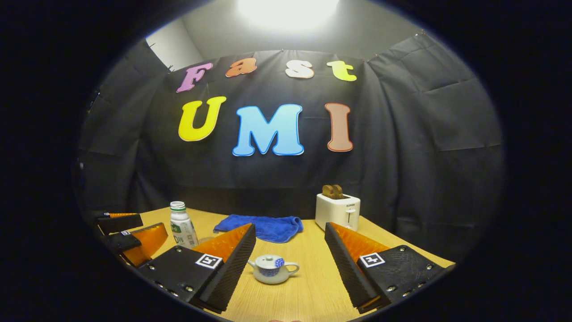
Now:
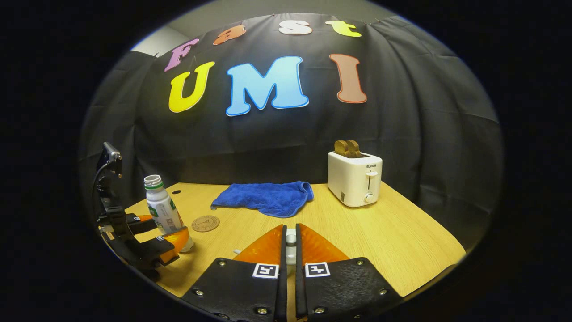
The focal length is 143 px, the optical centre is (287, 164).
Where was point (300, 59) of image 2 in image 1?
[300, 108]
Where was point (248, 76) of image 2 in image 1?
[254, 120]
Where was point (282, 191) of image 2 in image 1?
[276, 224]
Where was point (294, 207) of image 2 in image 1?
[287, 236]
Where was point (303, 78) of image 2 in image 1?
[301, 127]
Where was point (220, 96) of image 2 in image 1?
[229, 134]
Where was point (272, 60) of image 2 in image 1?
[277, 106]
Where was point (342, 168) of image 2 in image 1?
[327, 207]
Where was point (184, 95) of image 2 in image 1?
[194, 125]
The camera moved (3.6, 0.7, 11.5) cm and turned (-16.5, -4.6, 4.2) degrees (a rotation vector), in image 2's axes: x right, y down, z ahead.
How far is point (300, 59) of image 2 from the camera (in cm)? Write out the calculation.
Same point in image 1: (300, 108)
Lens distortion: too large to triangulate
Estimated depth: about 52.0 cm
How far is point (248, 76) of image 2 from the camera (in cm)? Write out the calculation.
Same point in image 1: (254, 120)
Lens distortion: too large to triangulate
Estimated depth: about 55.8 cm
